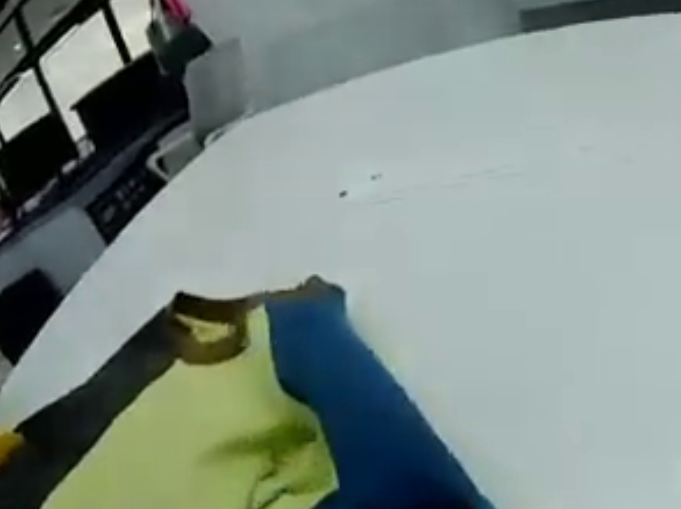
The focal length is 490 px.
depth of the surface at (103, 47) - 319.0 centimeters
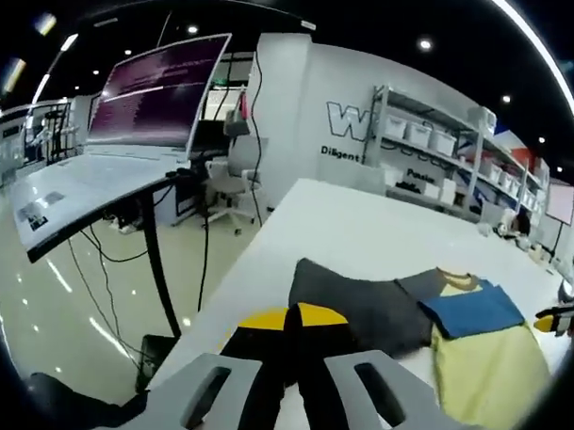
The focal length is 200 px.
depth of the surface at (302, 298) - 23.9 centimeters
